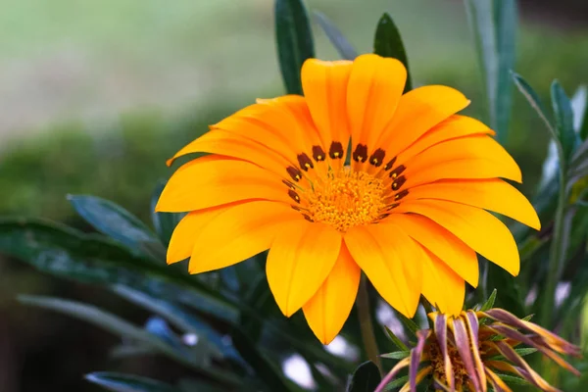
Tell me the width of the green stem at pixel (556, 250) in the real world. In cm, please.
0.3cm
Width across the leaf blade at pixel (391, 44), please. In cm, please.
0.7cm
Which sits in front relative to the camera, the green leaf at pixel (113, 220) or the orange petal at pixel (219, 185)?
the orange petal
